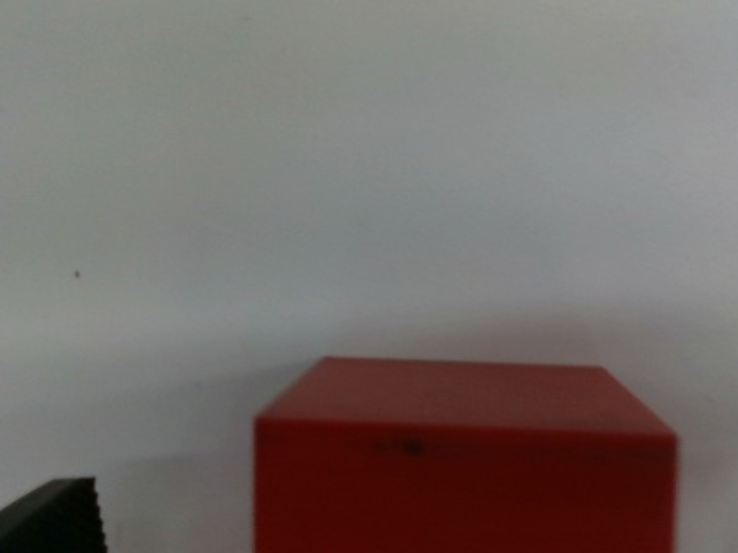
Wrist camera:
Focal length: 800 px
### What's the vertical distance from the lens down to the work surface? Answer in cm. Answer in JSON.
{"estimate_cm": 15.3}

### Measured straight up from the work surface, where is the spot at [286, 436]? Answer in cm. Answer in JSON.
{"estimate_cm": 5.3}

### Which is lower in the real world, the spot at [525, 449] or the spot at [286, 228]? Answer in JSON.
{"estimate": "spot at [286, 228]"}

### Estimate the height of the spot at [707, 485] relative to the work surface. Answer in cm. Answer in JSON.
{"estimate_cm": 0.0}

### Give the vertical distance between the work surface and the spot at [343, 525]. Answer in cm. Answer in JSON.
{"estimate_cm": 5.3}

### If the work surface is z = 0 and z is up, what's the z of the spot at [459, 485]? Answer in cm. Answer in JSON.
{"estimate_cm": 5.4}

